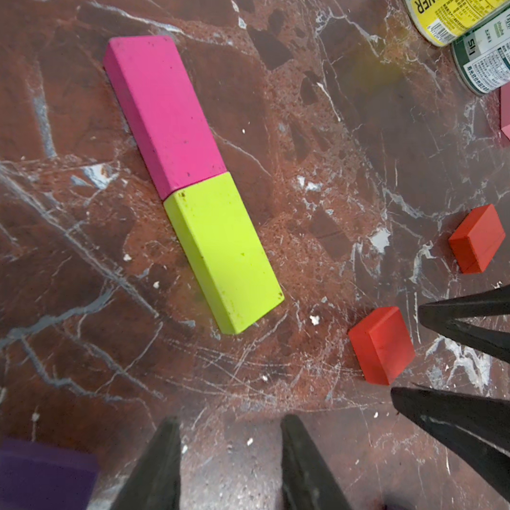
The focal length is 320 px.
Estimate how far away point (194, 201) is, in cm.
13.1
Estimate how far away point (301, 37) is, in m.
0.205
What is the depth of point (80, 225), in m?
0.122
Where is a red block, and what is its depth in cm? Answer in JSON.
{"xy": [382, 344], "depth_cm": 17.3}
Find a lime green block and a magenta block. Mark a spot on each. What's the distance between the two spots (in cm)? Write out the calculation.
Lime green block: pixel (226, 254), depth ≈ 13.4 cm
Magenta block: pixel (143, 63), depth ≈ 12.9 cm
Gap across the image ≈ 7.9 cm
Depth gap = 13.4 - 12.9 = 0.5 cm
Straight-line distance = √(gap across the image² + depth gap²) = √(7.9² + 0.5²) = 7.9 cm
